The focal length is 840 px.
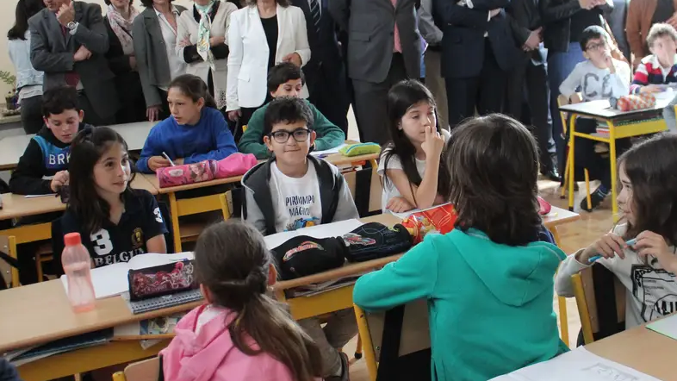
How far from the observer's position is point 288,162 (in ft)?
9.87

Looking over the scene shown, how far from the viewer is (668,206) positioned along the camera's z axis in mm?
2044

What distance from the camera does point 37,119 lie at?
5424 mm

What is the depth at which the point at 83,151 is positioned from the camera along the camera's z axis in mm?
2816

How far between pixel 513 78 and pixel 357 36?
1.22 metres

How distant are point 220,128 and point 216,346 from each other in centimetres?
247

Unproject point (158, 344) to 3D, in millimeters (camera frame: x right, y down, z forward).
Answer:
(-475, 405, 2268)

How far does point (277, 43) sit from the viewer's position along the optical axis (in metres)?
4.92

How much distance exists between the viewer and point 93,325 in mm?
2178

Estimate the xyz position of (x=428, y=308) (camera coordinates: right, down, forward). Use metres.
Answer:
(0.21, 0.27, 1.95)

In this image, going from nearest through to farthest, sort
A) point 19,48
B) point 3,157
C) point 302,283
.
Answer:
point 302,283, point 3,157, point 19,48

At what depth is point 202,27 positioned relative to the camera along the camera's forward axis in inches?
211

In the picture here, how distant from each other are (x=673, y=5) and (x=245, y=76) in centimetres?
320

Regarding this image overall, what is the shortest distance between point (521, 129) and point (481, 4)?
3585 millimetres

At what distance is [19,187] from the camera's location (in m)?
3.78

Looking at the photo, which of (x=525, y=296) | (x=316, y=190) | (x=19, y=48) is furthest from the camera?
(x=19, y=48)

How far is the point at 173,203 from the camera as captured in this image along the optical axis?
3.70 m

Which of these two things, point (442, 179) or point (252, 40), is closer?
point (442, 179)

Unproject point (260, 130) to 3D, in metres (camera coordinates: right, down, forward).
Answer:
(-0.39, -0.30, 4.25)

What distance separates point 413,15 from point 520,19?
0.88m

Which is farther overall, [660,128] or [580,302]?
[660,128]

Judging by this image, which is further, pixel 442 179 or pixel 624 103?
pixel 624 103

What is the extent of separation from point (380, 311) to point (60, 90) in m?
2.51
